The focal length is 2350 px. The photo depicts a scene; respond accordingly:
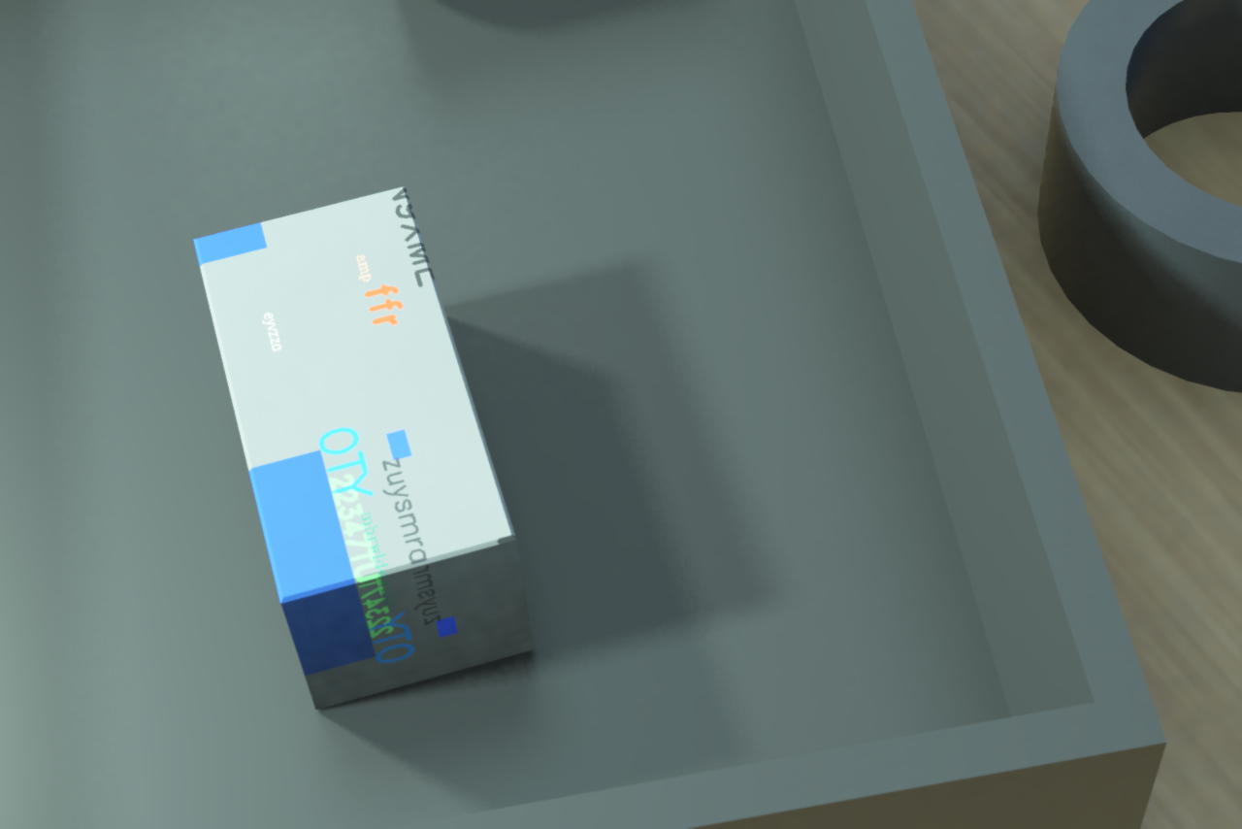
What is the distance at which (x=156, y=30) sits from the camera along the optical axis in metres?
0.654

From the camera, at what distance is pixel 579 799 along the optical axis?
43.4 centimetres

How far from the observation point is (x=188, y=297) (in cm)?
59.9

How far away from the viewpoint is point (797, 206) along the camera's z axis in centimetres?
60.6

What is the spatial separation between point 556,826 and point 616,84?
0.858 ft

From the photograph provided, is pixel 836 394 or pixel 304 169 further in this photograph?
pixel 304 169

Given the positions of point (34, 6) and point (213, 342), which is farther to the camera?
point (34, 6)

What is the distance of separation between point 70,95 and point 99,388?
0.102m

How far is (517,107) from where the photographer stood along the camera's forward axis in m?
0.631

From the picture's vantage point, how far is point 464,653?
20.73 inches

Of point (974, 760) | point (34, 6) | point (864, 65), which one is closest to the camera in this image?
point (974, 760)

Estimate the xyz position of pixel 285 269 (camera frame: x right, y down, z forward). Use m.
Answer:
(-0.077, -0.033, 0.540)

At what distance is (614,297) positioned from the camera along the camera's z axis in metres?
0.592

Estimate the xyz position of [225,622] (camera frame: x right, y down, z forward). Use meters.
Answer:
(-0.091, 0.048, 0.543)

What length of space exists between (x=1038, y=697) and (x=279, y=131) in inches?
10.43

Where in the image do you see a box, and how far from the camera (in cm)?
(364,448), 51.0 cm

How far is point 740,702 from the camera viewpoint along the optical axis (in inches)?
20.65

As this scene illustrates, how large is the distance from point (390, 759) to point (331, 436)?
0.073 meters
